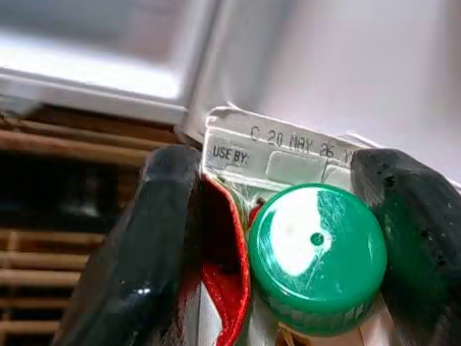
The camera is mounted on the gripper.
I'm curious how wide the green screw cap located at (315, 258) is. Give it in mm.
25
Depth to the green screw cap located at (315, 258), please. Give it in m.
0.08
